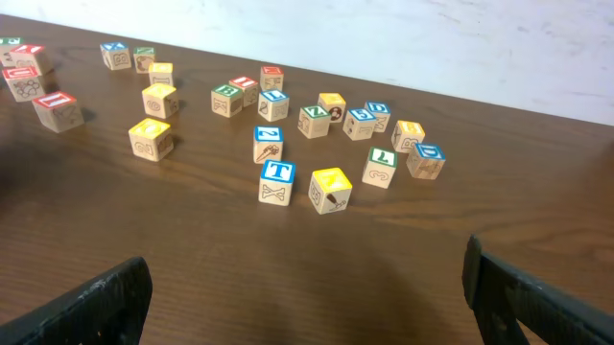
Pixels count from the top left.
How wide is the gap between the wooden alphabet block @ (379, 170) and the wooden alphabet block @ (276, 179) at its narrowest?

3 in

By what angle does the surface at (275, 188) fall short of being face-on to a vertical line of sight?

89°

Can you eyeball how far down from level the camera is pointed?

39°

